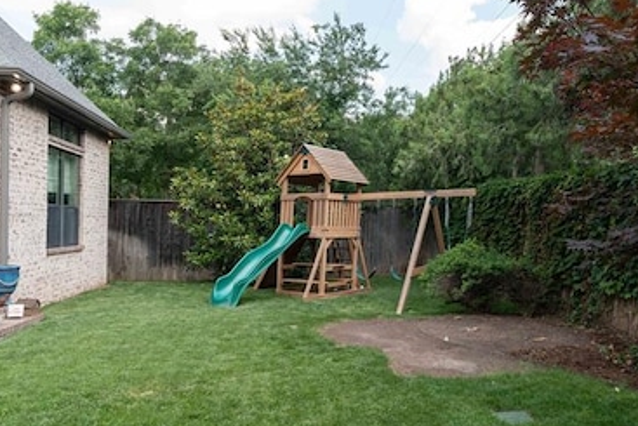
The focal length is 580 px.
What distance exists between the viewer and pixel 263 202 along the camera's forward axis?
472 inches

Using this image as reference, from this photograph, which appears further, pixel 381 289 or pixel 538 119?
pixel 381 289

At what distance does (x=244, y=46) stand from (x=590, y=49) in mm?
17941

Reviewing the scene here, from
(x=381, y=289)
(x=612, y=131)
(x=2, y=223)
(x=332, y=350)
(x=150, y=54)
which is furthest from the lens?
(x=150, y=54)

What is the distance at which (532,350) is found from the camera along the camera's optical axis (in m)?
6.05

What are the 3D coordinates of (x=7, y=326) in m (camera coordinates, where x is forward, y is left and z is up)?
(7.02, 3.68, -1.36)

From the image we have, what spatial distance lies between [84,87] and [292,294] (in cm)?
1137

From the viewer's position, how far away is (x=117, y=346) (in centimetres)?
592

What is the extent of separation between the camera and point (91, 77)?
721 inches

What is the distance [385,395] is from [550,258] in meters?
4.99

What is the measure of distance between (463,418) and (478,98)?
7.46 metres

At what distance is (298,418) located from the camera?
151 inches

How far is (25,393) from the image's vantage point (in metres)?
4.30

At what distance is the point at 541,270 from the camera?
27.5 feet

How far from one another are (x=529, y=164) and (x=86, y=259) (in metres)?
8.75

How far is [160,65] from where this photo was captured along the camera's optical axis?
18.4 m

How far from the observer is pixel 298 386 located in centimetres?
455

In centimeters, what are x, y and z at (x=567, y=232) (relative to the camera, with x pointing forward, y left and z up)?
(789, -347, -27)

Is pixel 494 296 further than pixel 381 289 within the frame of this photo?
No

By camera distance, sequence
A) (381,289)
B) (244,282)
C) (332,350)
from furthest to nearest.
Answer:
(381,289) → (244,282) → (332,350)

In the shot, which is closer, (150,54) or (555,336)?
(555,336)

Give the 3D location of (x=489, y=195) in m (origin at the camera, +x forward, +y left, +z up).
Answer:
(10.28, -3.06, 0.30)

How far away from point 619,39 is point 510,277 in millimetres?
6429
